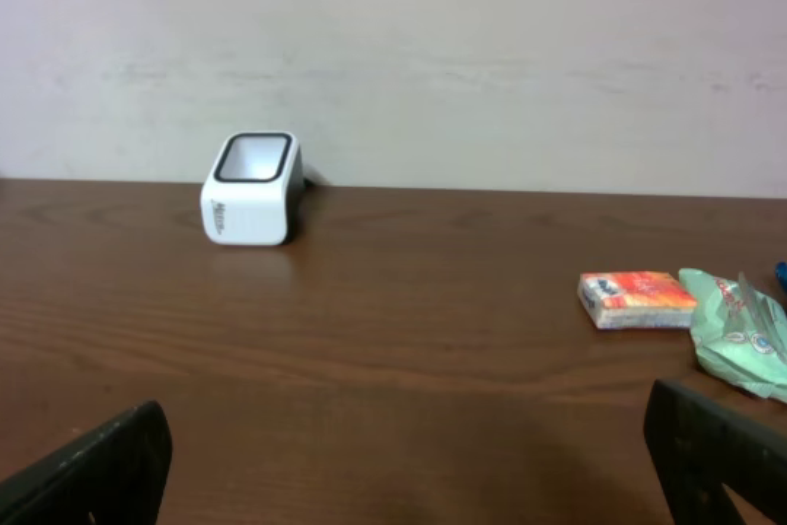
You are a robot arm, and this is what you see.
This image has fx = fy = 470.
What is the projected distance from the fingertips to the mint-green packet at <757, 365> along the approach direction? Answer in inches. Leave out the unit.
Answer: 7.0
The mint-green packet at <757, 365> is on the left or the right of the end effector?
Answer: right
